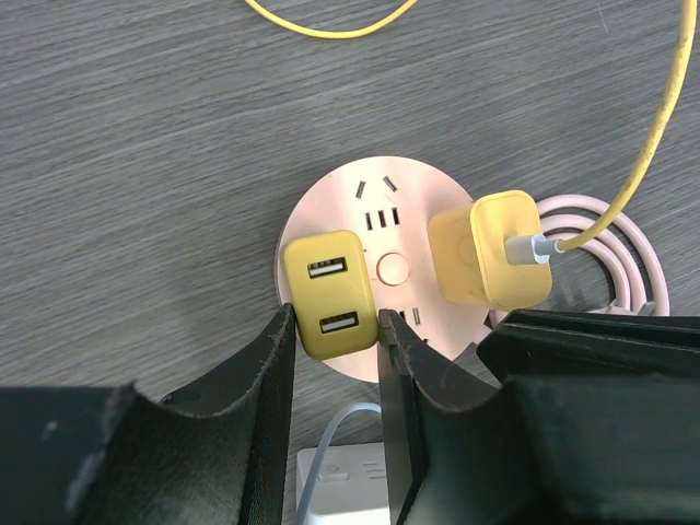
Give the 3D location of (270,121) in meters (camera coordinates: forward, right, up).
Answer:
(0.206, -0.039, 0.069)

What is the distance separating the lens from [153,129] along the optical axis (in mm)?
196

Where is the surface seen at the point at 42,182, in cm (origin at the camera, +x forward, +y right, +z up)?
(18.6, -13.6, 3.6)

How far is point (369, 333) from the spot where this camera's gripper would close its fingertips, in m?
0.017

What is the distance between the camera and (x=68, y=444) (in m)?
0.031

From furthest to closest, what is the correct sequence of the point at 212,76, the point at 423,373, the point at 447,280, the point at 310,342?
the point at 212,76
the point at 447,280
the point at 310,342
the point at 423,373

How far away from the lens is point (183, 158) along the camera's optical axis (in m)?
0.198

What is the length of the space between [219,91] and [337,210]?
0.084 m

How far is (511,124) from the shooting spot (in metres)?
0.232

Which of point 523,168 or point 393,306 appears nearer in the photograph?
point 393,306

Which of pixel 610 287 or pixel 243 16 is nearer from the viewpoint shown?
pixel 243 16

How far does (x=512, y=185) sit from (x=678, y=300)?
12.7 cm

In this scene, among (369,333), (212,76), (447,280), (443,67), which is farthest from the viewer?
(443,67)

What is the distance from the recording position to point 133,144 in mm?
194

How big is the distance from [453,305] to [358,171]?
0.073m

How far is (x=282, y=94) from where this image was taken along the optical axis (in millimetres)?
208

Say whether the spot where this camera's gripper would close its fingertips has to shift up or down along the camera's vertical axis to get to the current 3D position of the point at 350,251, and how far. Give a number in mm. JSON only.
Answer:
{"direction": "up", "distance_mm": 23}

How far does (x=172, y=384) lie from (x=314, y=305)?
102 mm

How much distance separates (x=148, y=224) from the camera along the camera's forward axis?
0.194 m

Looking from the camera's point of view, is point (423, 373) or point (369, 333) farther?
point (369, 333)

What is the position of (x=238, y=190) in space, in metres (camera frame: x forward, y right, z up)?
(0.203, -0.053, 0.035)

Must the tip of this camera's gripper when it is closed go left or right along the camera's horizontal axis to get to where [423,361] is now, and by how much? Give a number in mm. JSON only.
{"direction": "right", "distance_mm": 19}

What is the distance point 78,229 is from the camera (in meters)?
0.189

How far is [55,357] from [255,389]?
15.6cm

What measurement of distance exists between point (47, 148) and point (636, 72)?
1.028 feet

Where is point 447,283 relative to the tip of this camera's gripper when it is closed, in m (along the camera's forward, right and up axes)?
(0.030, 0.044, 0.010)

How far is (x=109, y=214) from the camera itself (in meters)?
0.191
